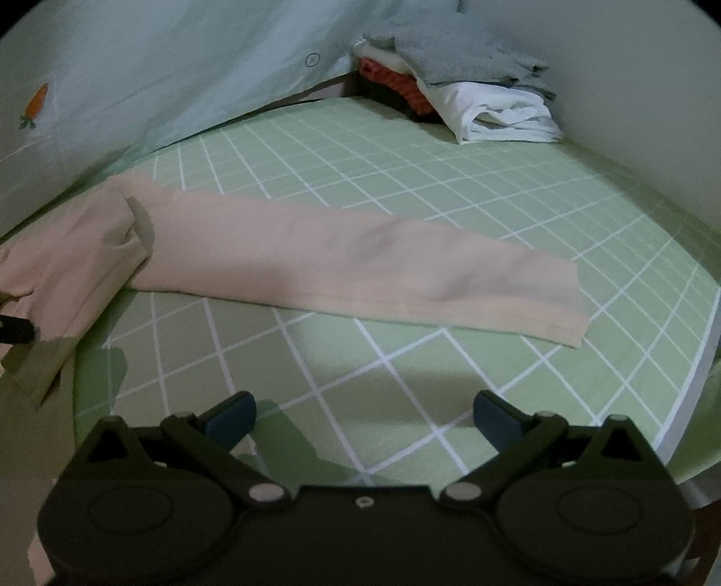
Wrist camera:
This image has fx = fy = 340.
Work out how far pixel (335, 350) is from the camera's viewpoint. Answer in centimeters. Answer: 17.1 centimeters
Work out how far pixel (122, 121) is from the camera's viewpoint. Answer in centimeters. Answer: 32.0 centimeters
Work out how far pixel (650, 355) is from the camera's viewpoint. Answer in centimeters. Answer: 16.5 centimeters
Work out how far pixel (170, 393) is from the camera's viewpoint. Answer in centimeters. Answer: 14.9 centimeters
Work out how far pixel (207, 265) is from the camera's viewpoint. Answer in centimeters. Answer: 21.4 centimeters
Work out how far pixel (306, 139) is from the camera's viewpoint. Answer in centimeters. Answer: 38.1 centimeters
